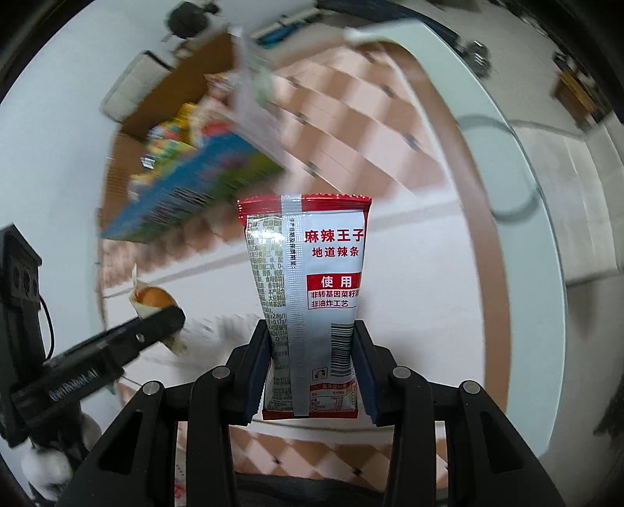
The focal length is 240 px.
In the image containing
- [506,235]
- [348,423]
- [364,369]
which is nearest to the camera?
[364,369]

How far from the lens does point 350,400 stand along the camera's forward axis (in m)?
0.12

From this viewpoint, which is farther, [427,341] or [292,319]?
[427,341]

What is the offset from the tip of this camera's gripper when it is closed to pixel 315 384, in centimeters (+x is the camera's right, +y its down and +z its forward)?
(0.1, 2.4, -1.7)

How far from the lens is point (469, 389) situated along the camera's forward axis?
6.0 centimetres

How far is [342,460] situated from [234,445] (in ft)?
0.58

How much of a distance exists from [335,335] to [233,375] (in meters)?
0.05

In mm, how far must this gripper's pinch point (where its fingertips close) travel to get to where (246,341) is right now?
183

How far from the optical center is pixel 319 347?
0.11 metres

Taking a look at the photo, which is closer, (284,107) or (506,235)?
(506,235)

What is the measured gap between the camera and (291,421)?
0.25 meters

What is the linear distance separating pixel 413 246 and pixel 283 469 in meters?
0.34

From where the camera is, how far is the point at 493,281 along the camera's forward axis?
0.597 ft

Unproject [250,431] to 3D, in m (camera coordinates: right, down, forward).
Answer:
(-0.087, 0.238, 0.276)

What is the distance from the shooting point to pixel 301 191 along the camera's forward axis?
0.27 metres

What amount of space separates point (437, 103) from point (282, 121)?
0.666 feet

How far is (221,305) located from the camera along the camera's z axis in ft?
0.98

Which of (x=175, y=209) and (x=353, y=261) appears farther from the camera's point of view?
(x=175, y=209)

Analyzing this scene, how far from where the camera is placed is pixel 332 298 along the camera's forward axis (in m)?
0.10

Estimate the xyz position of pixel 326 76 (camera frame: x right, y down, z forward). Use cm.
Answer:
(2.1, -26.7, 26.4)

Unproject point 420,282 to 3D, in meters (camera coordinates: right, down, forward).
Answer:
(0.103, 0.017, 0.211)

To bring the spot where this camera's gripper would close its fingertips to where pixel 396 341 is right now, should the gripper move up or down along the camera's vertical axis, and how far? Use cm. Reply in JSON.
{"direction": "down", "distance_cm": 3.8}

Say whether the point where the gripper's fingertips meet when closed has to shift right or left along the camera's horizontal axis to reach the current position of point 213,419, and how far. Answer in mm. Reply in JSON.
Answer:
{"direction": "left", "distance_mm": 28}

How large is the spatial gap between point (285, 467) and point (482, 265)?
0.36m

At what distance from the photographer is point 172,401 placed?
0.06 m

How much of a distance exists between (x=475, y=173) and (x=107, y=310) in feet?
2.69

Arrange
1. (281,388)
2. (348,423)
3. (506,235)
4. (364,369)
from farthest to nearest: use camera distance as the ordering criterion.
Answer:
1. (348,423)
2. (506,235)
3. (281,388)
4. (364,369)
